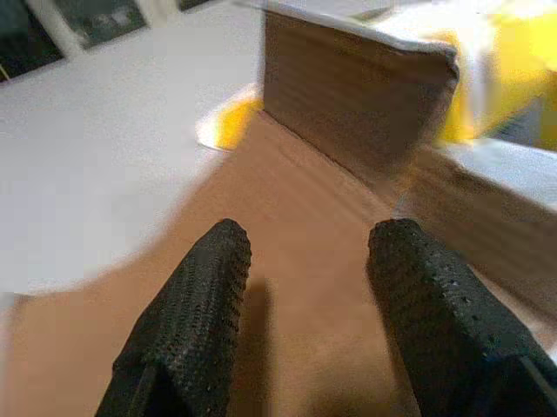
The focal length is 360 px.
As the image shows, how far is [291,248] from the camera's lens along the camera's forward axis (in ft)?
0.43

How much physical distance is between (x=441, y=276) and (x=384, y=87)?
0.06m

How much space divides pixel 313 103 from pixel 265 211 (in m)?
0.05

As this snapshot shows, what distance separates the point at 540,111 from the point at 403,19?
56 mm

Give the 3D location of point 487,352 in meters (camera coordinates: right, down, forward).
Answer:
(0.034, 0.024, 0.057)

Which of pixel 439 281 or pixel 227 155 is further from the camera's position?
pixel 227 155

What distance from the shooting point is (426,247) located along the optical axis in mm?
81

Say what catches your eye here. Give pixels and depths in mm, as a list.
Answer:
- yellow carton [497,78]: 100 mm

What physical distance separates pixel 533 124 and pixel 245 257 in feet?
0.35

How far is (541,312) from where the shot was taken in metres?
0.08

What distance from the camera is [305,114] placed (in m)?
0.15

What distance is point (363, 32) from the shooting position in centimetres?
10.9

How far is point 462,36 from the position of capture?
3.77 inches

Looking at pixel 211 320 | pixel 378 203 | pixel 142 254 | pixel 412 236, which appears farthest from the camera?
pixel 142 254

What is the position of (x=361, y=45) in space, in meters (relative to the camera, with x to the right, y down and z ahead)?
(0.026, -0.051, 0.111)

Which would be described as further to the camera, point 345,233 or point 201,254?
point 345,233

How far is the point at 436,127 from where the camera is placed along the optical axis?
9.9 cm

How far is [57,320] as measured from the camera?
0.16 m
